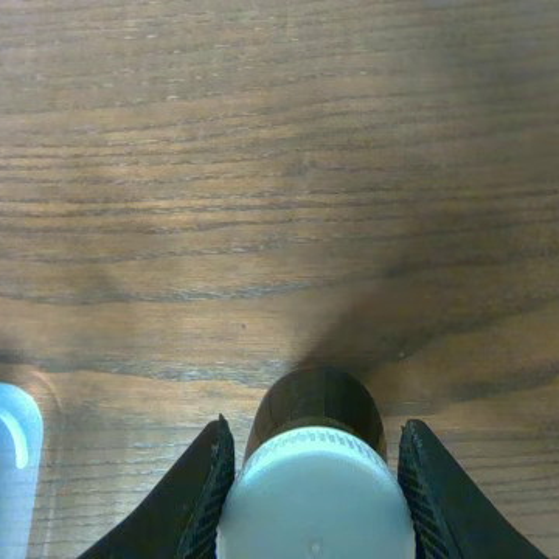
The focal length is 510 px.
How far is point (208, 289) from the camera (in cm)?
19.5
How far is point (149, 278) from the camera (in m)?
0.20
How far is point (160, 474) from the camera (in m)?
0.18
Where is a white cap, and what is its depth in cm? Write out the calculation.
Position in the image: (314, 506)
Endpoints: (230, 493), (401, 493)
Size in pixels = 401 - 230 = 171 px
Real size: about 2.8 cm
Distance from the camera = focal length * real size / size in pixels = 510 * 2.8 / 171 = 8.4 cm
